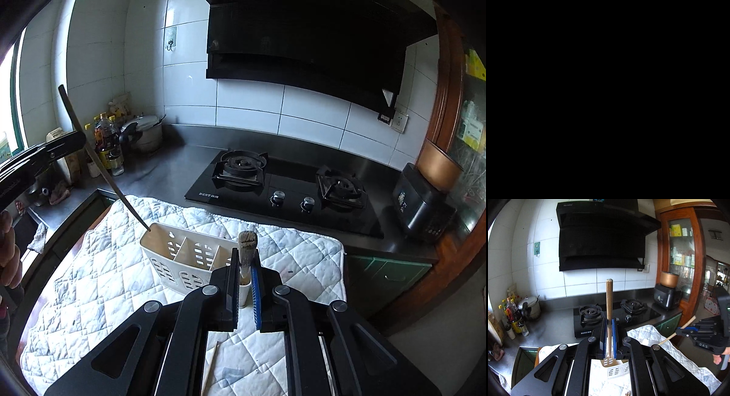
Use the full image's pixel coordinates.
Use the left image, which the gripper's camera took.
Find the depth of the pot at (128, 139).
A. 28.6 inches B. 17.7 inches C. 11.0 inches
A
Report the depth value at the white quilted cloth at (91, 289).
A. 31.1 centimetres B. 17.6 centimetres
A
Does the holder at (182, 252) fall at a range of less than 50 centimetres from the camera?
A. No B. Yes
B
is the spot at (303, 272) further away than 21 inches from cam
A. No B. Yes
A
